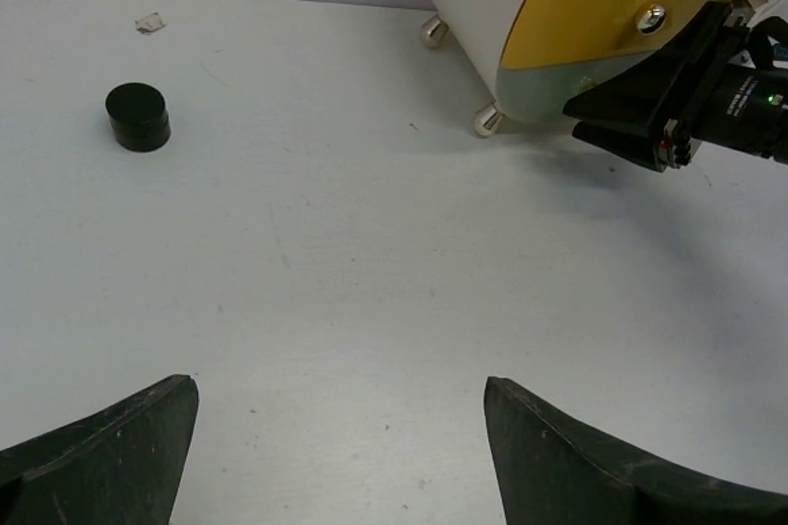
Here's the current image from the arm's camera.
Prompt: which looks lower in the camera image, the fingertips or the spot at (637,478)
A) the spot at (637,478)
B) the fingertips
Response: A

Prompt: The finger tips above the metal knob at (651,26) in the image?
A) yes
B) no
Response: B

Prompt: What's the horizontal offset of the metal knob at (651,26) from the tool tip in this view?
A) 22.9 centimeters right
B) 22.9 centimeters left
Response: A

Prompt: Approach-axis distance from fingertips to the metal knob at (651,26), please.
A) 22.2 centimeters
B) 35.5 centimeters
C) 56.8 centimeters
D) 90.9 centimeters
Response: B

